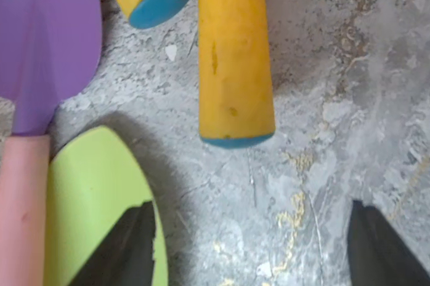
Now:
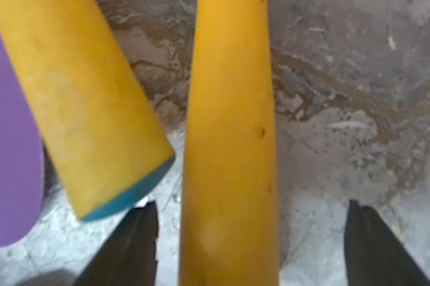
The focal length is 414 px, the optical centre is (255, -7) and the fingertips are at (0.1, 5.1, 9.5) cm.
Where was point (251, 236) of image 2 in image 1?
[245, 16]
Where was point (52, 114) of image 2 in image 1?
out of view
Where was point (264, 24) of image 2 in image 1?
out of view
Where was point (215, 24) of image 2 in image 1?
out of view
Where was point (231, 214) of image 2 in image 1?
[230, 2]
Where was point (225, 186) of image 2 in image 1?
out of view
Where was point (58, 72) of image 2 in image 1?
out of view
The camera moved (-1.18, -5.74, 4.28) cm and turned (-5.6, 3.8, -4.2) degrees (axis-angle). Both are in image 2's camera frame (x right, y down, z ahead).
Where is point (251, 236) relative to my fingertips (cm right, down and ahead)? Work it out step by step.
In image 1: (245, 16)
Lens distortion: small
With the camera's turn undone = (245, 16) rotated by (5.6, -3.8, 4.2) degrees = (217, -26)
Disparity in y = -26 - 236 = -262 px
Pixels from centre = -26 - (-7) = -19 px
Depth = (focal length · move down - pixels from centre · move ahead) / disparity = (414 · (-5.74) - (-19) · 4.28) / (-262) = (-2376.36 - (-81.32)) / (-262) = -2295.04 / (-262) = 8.8 cm
Right of the camera ≈ -0.1 cm
Down from the camera ≈ 4.8 cm
Offset = (right, down, depth) - fingertips = (-0.1, 4.8, 8.8) - (0.1, 5.1, 9.5) = (-0.2, -0.3, -0.7) cm
Between the fingers? yes
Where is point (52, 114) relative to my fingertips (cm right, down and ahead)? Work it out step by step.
In image 1: out of view, so can't triangulate
Estimated depth ≈ 9.8 cm
Right of the camera ≈ -4.8 cm
Down from the camera ≈ 2.7 cm
Offset = (right, down, depth) - fingertips = (-4.8, 2.7, 9.8) - (0.1, 5.1, 9.5) = (-4.9, -2.4, 0.3) cm
Between the fingers? no
